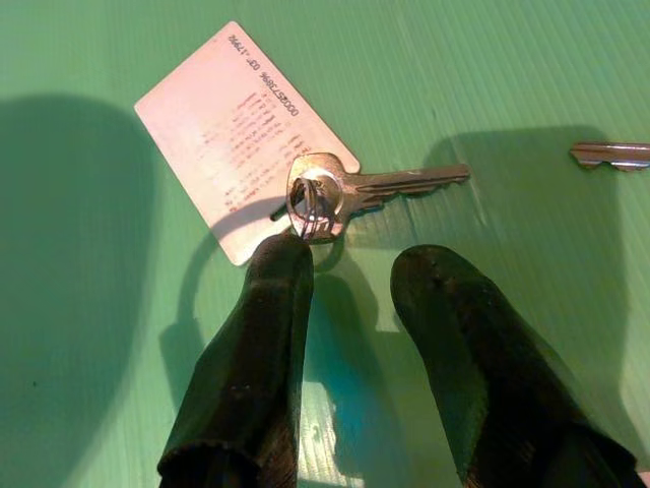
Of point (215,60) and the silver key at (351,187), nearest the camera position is the silver key at (351,187).
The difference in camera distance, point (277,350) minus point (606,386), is -3.3 cm.
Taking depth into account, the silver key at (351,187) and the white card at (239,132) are 4.6 cm apart.
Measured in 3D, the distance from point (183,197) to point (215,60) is 5.1 cm.
